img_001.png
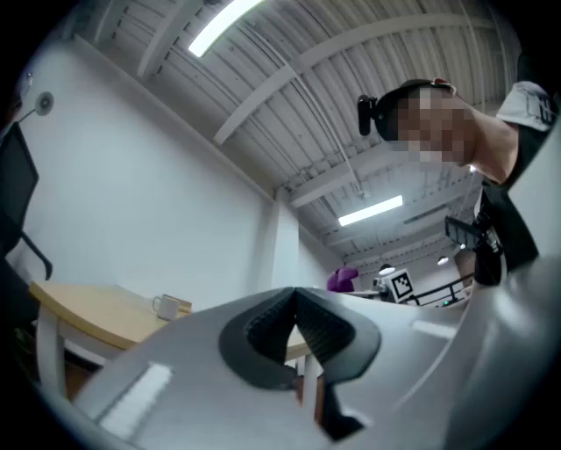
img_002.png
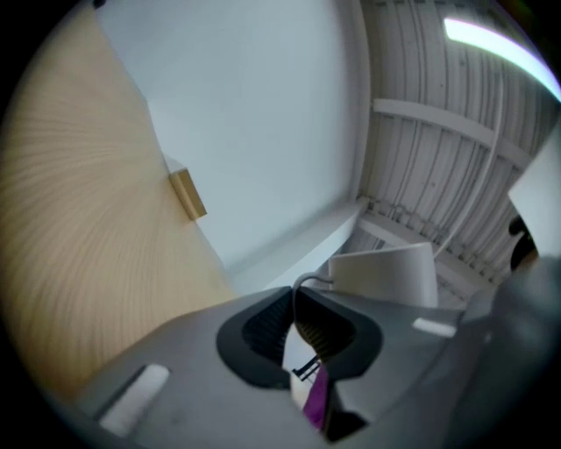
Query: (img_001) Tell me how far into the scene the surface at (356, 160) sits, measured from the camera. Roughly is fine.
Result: Its depth is about 175 cm.
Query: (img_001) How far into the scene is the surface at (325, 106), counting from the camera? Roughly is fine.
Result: Maybe 131 cm.
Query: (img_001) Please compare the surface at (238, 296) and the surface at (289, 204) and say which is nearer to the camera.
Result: The surface at (238, 296) is nearer.
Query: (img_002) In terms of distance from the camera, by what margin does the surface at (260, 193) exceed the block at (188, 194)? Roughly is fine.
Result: Around 40 cm, I think.
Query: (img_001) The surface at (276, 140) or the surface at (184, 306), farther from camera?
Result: That's the surface at (276, 140).
